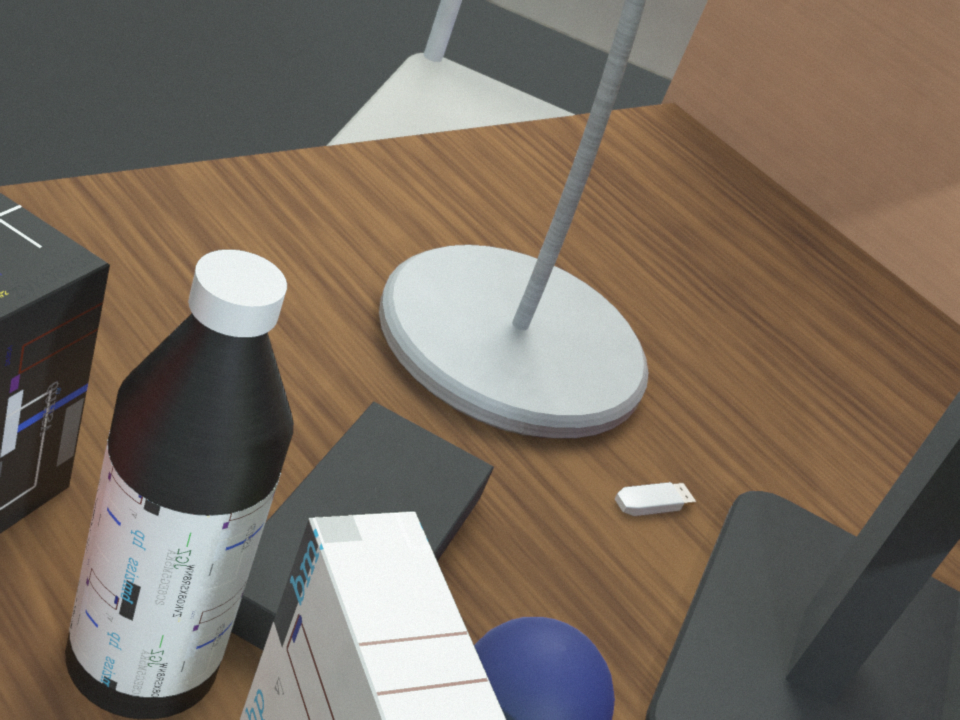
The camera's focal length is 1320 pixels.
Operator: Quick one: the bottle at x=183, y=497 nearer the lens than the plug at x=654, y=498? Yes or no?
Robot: Yes.
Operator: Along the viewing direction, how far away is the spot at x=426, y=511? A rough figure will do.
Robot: About 25 in.
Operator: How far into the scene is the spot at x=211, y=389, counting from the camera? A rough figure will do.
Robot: About 17 in.
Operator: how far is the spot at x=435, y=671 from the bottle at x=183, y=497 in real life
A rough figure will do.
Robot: About 5 in.
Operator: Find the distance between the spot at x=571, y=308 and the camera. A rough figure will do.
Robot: About 32 in.
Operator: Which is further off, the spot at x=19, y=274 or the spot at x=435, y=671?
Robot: The spot at x=19, y=274.
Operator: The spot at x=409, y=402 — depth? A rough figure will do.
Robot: About 29 in.
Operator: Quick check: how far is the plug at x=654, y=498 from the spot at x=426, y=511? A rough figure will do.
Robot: About 6 in.
